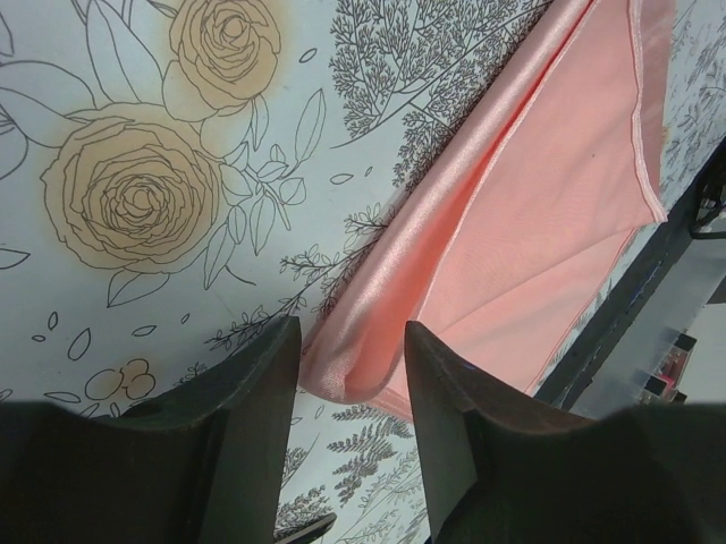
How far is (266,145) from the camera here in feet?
0.39

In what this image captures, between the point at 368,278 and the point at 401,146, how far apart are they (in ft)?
0.15

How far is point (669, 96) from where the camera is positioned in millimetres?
296

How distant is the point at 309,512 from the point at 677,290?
0.62 m

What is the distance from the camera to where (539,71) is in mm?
168

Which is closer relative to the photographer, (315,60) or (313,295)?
(315,60)

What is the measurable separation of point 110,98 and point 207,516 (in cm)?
8.2

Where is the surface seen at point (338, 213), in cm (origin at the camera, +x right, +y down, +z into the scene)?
(-0.5, -2.0, 14.5)

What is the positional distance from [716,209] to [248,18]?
546 mm

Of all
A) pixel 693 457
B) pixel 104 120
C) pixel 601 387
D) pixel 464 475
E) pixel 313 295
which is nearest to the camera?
pixel 693 457

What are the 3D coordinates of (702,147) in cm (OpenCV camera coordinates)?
(31.5, -11.6, 39.7)

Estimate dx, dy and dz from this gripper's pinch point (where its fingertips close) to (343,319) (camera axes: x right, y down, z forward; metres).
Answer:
(-0.002, -0.003, 0.006)

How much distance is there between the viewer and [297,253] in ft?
0.46

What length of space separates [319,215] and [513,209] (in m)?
0.11

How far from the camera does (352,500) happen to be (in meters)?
0.23

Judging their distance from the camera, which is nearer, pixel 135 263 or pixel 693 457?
pixel 693 457

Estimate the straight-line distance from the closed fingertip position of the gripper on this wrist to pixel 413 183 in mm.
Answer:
59

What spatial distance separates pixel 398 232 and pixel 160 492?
0.12 metres

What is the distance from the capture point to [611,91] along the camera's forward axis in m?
0.22

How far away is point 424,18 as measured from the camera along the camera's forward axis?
0.14 meters

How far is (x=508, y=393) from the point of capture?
85 millimetres

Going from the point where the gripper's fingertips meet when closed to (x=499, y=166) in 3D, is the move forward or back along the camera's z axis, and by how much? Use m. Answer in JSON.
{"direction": "forward", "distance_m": 0.033}

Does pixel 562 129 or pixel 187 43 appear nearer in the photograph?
pixel 187 43

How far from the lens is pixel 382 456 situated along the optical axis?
0.768ft

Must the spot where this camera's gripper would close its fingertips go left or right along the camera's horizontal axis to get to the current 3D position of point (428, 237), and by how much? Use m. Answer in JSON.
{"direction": "right", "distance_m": 0.029}

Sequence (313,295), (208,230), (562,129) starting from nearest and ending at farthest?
1. (208,230)
2. (313,295)
3. (562,129)

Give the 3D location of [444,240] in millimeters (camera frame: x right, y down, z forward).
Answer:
(34, -13, 170)
